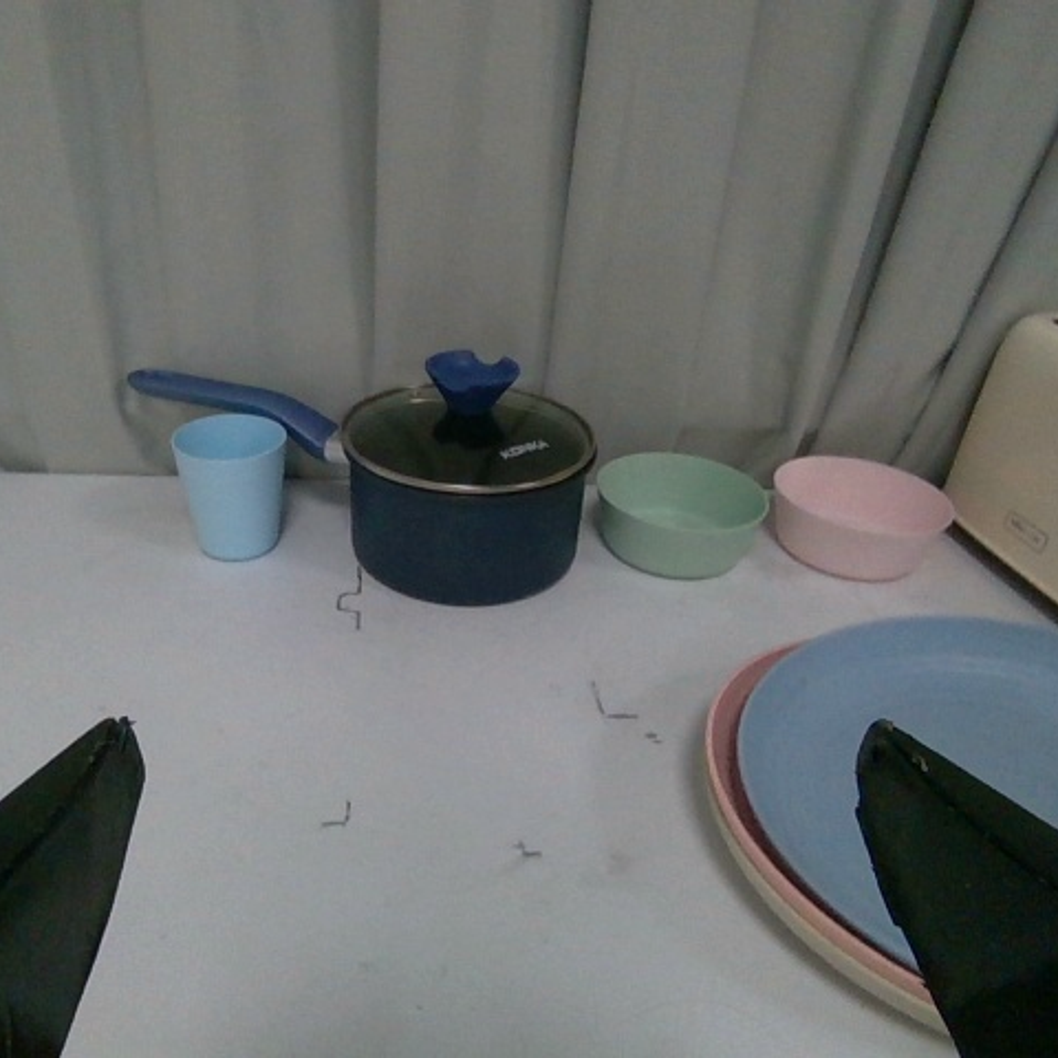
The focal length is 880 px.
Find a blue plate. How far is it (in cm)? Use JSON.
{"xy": [1001, 695], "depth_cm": 47.2}
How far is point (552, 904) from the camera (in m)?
0.380
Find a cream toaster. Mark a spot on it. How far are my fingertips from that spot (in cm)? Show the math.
Where the fingertips would meet: at (477, 727), depth ≈ 10.2 cm
Cream toaster: at (1026, 483), depth ≈ 59.3 cm
Ahead = object depth − fingertip depth = 59.3 − 10.2 = 49.1 cm
Right of the fingertips ≈ 41.7 cm
Down from the fingertips ≈ -6.1 cm
Straight-line distance = √(ahead² + right² + down²) = √(49.1² + 41.7² + (-6.1)²) = 64.7 cm
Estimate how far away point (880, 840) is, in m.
0.096
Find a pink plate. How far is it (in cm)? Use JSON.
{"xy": [781, 891], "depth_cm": 35.4}
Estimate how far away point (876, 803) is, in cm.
9.7
